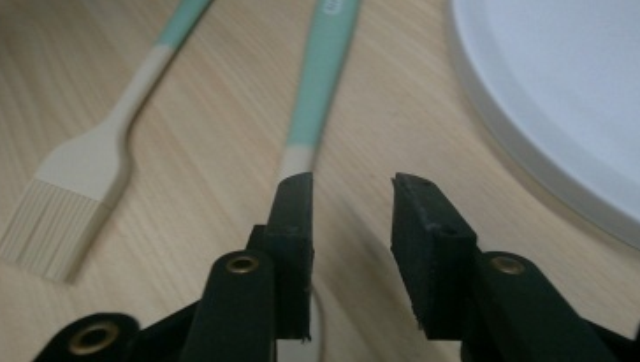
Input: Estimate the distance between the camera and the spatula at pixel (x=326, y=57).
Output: around 5.7 inches
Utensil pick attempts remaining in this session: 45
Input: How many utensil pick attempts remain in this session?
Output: 45 attempts
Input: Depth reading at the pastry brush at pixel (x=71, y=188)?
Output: around 5.3 inches
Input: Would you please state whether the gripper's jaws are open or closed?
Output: The gripper's jaws are open.
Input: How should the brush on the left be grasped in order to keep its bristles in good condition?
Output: It should be grasped by its handle so that the bristles are not bent or soiled.
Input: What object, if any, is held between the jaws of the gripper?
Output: No object is held between the jaws of the gripper.
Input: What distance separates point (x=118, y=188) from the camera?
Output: around 5.4 inches
